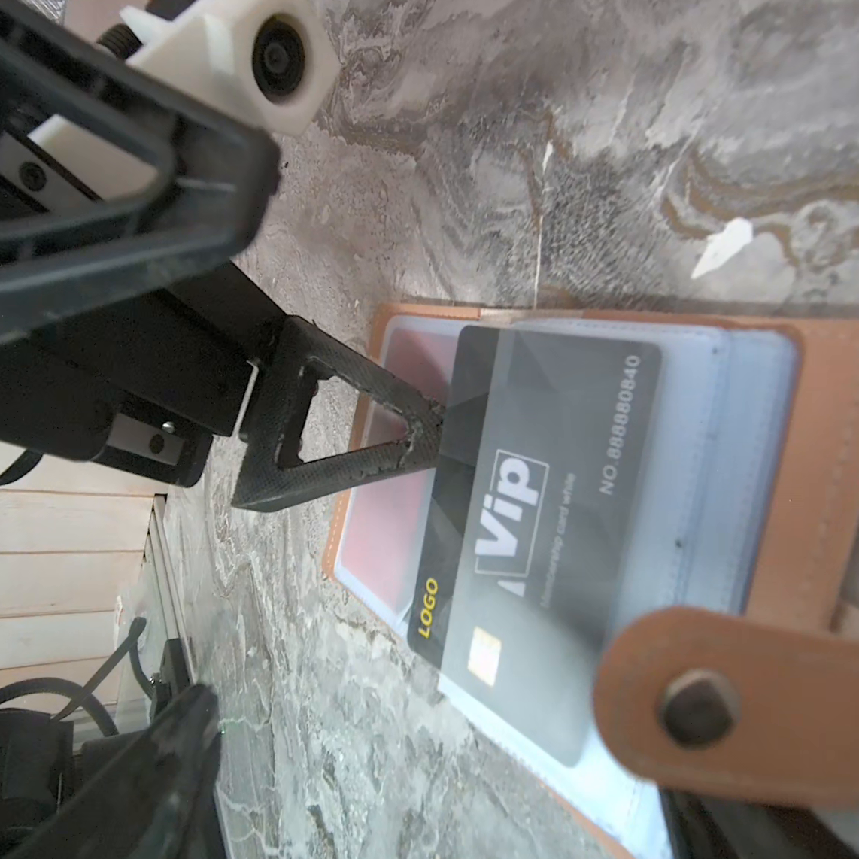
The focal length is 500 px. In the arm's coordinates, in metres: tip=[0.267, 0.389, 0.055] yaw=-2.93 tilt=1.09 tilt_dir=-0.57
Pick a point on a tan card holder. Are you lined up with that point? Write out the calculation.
Tan card holder: pixel (838, 463)
Spot straight below the gripper: (544, 687)
Offset right in the image ≈ 0.057 m
Offset up in the image ≈ 0.041 m
Image right, in the arm's axes = (cos(yaw), sin(yaw)) = (cos(-2.93), sin(-2.93)) = (-0.978, -0.210)
Image up, in the arm's axes = (-sin(yaw), cos(yaw)) = (0.210, -0.978)
Move = offset right × image right + offset up × image up = 0.057 × (-0.978, -0.210) + 0.041 × (0.210, -0.978) = (-0.047, -0.052) m
Goal = tip + move = (0.267, 0.389) + (-0.047, -0.052) = (0.220, 0.337) m
Distance to move = √((-0.047)² + (-0.052)²) = 0.070 m
Lined up (within 0.02 m)? 0.070 ≥ 0.02, so no
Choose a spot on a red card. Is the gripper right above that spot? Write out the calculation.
Red card: pixel (396, 542)
Spot straight below the gripper: (544, 687)
Offset right in the image ≈ -0.061 m
Offset up in the image ≈ 0.029 m
Image right, in the arm's axes = (cos(yaw), sin(yaw)) = (cos(-2.93), sin(-2.93)) = (-0.978, -0.210)
Image up, in the arm's axes = (-sin(yaw), cos(yaw)) = (0.210, -0.978)
Move = offset right × image right + offset up × image up = -0.061 × (-0.978, -0.210) + 0.029 × (0.210, -0.978) = (0.066, -0.016) m
Goal = tip + move = (0.267, 0.389) + (0.066, -0.016) = (0.333, 0.373) m
Distance to move = √(0.066² + (-0.016)²) = 0.068 m
Lined up (within 0.02 m)? 0.068 ≥ 0.02, so no
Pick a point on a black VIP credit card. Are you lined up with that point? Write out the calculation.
Black VIP credit card: pixel (556, 481)
Spot straight below the gripper: (544, 687)
Offset right in the image ≈ 0.008 m
Offset up in the image ≈ 0.041 m
Image right, in the arm's axes = (cos(yaw), sin(yaw)) = (cos(-2.93), sin(-2.93)) = (-0.978, -0.210)
Image up, in the arm's axes = (-sin(yaw), cos(yaw)) = (0.210, -0.978)
Move = offset right × image right + offset up × image up = 0.008 × (-0.978, -0.210) + 0.041 × (0.210, -0.978) = (0.001, -0.042) m
Goal = tip + move = (0.267, 0.389) + (0.001, -0.042) = (0.268, 0.347) m
Distance to move = √(0.001² + (-0.042)²) = 0.042 m
Lined up (within 0.02 m)? 0.042 ≥ 0.02, so no
